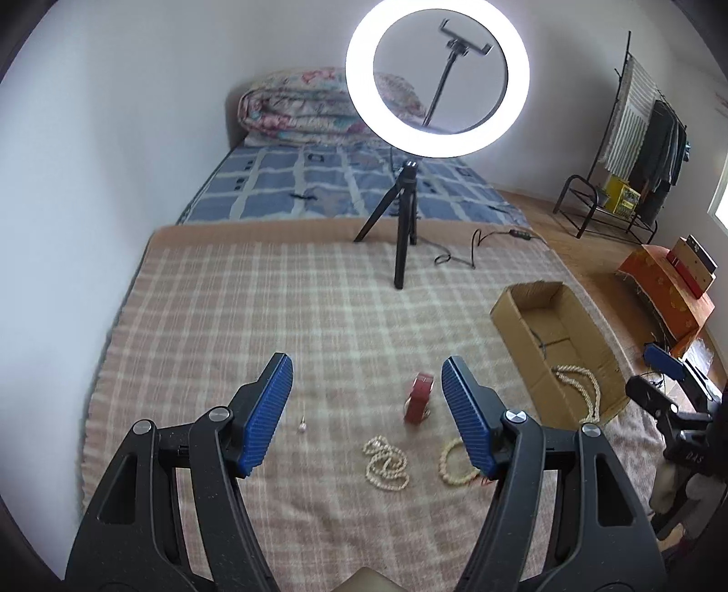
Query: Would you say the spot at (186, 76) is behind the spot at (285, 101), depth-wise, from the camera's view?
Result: No
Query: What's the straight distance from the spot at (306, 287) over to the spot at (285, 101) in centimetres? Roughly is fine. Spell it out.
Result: Eighty-three centimetres
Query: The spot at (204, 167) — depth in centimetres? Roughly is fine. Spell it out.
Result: Seventy-two centimetres
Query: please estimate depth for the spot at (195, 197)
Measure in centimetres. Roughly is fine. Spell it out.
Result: Sixty-five centimetres
